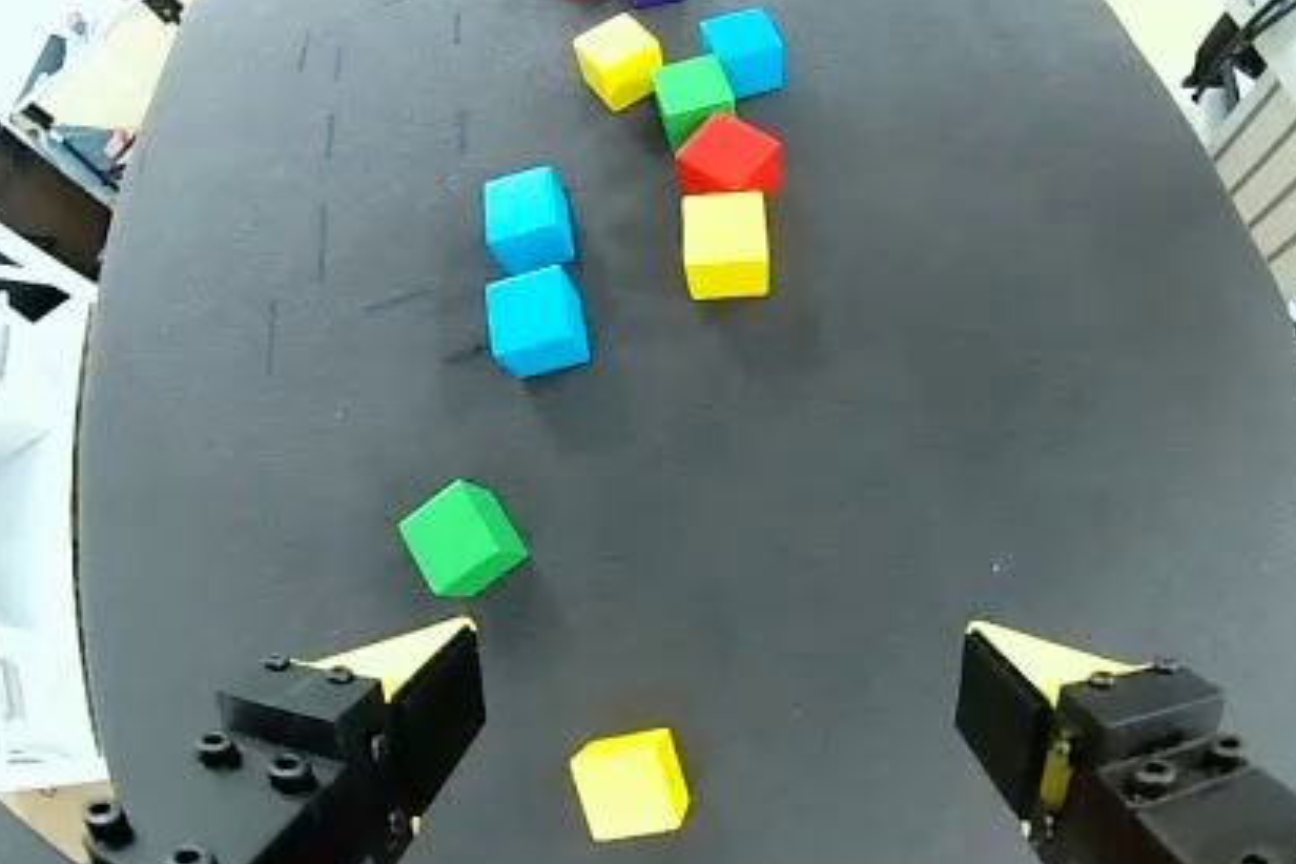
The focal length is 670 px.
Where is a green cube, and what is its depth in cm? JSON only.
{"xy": [692, 89], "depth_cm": 25.9}
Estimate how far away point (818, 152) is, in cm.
28.1
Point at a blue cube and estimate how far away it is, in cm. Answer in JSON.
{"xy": [531, 310], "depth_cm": 23.5}
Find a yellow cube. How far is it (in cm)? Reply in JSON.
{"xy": [726, 241], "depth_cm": 23.6}
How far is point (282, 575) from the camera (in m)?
0.24
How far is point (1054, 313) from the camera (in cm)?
25.2
